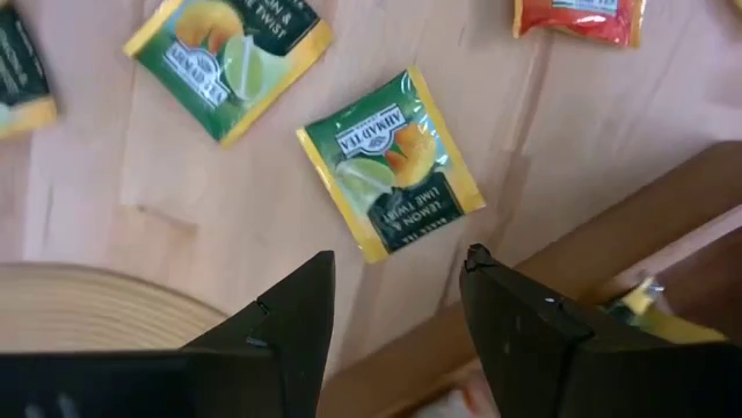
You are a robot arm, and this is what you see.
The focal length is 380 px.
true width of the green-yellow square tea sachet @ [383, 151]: 65 millimeters
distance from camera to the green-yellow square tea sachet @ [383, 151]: 180 millimeters
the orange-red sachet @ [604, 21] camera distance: 167 millimeters
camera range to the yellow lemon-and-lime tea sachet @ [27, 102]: 180 millimeters
